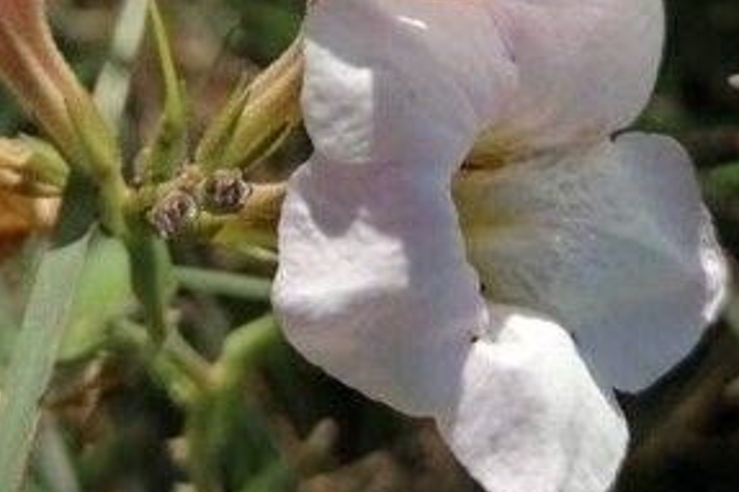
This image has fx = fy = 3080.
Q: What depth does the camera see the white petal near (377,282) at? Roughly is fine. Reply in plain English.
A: The range from the camera to the white petal near (377,282) is 18 centimeters.
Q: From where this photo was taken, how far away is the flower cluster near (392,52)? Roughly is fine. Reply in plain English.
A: In this image, the depth of the flower cluster near (392,52) is roughly 18 centimeters.
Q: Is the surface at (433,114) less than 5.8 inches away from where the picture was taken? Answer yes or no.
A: No.
